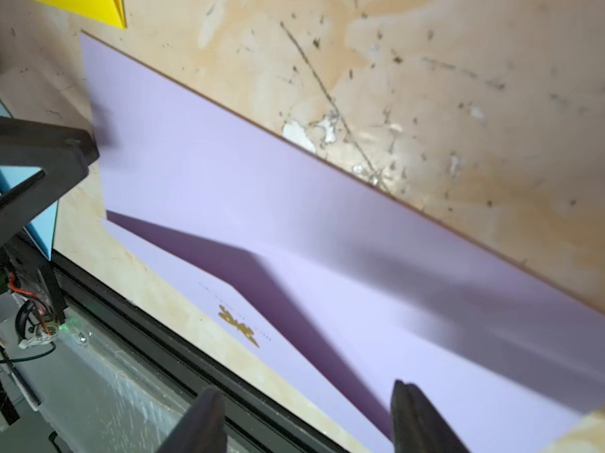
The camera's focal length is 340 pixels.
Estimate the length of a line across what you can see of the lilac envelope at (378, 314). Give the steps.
Real size: about 22.1 cm
Endpoints: (101, 164), (576, 422)
Size in the image = sqrt((576 - 101)^2 + (422 - 164)^2) = 541 px
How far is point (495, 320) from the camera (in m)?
0.098
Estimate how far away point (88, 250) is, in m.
0.245
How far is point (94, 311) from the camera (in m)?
0.287
